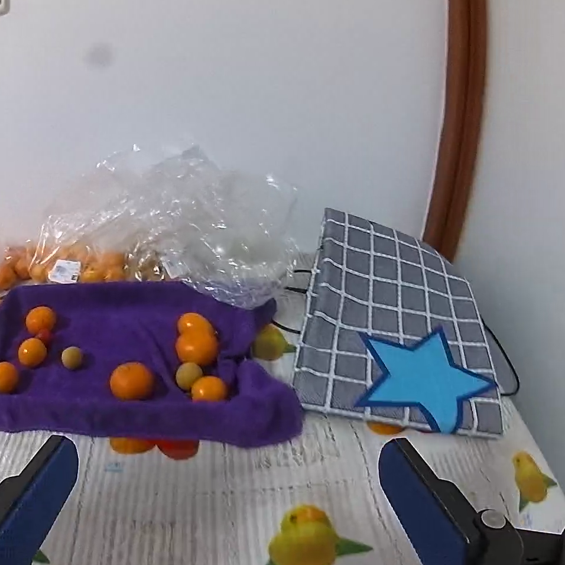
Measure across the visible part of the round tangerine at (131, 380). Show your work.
Physical span: about 4.4 cm
Opposite edges: (109, 380), (154, 380)
Span in the image = 154 - 109 = 45 px
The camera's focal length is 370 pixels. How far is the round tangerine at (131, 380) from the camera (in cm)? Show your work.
Distance = focal length * physical span / span in the image = 370 * 4.4 / 45 = 36.2 cm
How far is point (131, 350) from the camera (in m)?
0.406
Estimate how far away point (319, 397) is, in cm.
33.3
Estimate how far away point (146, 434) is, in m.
0.315
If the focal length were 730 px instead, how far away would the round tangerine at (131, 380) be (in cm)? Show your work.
Distance = focal length * physical span / span in the image = 730 * 4.4 / 45 = 71.4 cm
